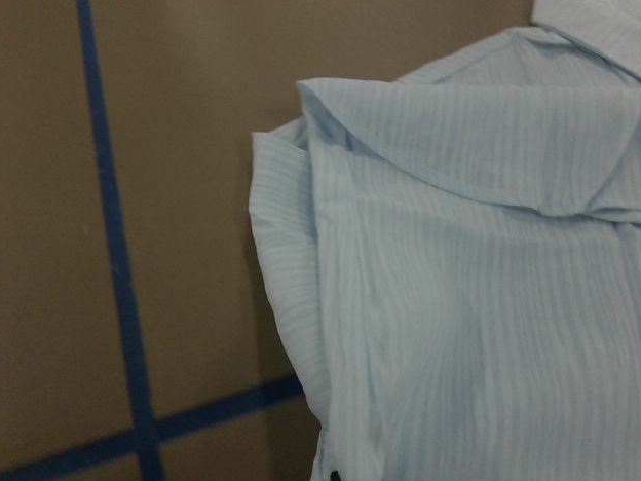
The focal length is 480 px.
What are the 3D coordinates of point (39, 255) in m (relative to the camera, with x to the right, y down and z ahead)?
(-0.140, 0.007, 0.239)

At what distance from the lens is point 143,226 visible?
0.24m

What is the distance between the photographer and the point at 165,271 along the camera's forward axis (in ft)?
0.77

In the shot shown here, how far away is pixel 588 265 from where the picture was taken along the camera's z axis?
228mm

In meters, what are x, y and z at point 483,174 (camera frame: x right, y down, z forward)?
(0.083, -0.034, 0.242)

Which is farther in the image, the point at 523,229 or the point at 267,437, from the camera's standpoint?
the point at 523,229

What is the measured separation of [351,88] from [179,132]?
0.10 meters

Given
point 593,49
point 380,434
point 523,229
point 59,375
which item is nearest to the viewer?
point 380,434

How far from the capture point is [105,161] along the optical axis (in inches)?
10.31

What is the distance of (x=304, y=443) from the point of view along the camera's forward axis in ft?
0.66

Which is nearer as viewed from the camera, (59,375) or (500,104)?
(59,375)

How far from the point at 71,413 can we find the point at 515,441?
0.618 feet

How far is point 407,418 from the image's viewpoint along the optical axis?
0.20m

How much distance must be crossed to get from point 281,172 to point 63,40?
18.1cm

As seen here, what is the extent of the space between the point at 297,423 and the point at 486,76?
226mm

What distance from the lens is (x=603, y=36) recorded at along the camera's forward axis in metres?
0.31

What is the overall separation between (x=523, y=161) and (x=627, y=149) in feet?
0.19

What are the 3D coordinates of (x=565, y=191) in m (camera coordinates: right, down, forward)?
(0.123, -0.025, 0.240)

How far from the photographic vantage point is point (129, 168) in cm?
26.0

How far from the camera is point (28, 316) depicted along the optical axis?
225 mm

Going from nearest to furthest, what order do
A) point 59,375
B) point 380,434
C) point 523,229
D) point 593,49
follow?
point 380,434 → point 59,375 → point 523,229 → point 593,49

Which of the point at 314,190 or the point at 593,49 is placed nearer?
the point at 314,190
